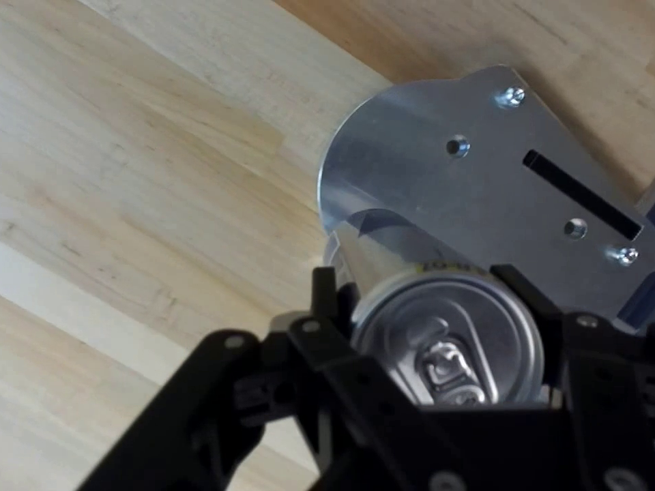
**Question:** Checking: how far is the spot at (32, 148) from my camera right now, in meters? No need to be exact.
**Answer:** 0.34 meters

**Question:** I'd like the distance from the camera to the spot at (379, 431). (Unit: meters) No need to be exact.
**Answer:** 0.08 meters

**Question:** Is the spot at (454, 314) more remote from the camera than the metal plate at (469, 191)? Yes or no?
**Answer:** No

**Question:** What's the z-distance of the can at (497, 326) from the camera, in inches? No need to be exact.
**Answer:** 5 inches

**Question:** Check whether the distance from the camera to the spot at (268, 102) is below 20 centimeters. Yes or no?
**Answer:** No

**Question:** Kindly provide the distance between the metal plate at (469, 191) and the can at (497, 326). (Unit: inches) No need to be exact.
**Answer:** 9 inches

